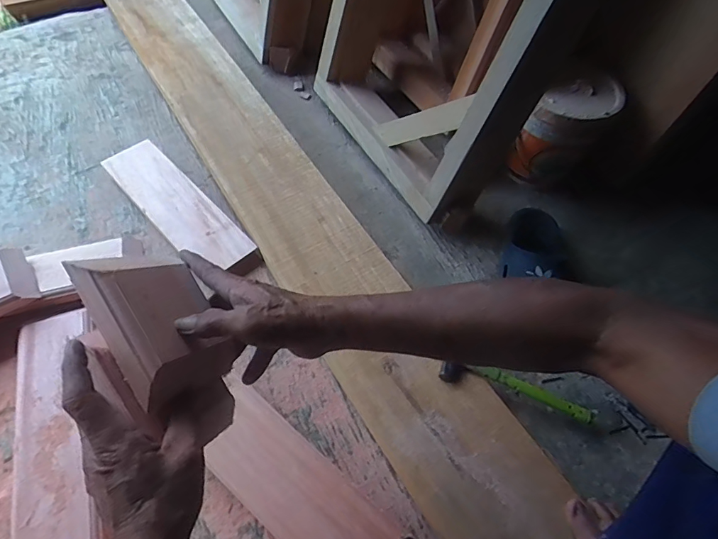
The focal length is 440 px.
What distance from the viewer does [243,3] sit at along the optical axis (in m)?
1.187

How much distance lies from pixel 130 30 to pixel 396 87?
0.705 meters

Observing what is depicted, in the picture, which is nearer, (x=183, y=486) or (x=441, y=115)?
(x=183, y=486)

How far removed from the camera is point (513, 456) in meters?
0.630

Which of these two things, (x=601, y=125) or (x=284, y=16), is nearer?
(x=601, y=125)

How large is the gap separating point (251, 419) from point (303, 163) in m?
0.522

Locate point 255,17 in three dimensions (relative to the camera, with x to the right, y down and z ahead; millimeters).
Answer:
(-249, -609, 1058)

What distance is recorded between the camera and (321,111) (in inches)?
41.61

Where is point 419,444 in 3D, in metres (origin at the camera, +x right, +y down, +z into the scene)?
(0.088, 0.252, 0.632)

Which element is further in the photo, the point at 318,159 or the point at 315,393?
the point at 318,159

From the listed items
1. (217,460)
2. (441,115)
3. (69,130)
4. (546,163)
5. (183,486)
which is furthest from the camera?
(69,130)

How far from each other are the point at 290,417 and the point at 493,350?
16.55 inches

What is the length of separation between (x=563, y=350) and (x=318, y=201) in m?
0.608

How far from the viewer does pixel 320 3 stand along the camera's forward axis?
3.405ft

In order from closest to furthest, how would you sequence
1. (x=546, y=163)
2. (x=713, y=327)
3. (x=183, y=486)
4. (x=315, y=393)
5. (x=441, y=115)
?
(x=713, y=327)
(x=183, y=486)
(x=315, y=393)
(x=441, y=115)
(x=546, y=163)

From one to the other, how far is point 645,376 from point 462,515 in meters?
0.400

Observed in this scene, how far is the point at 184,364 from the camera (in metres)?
0.370

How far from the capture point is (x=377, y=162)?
0.913 m

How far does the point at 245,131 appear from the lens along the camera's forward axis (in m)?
0.955

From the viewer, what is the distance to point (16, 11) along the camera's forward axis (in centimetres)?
127.2

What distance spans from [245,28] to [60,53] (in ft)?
1.571

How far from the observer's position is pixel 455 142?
74.4 cm

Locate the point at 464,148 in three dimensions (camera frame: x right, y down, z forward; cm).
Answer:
(17.4, -20.0, 72.4)
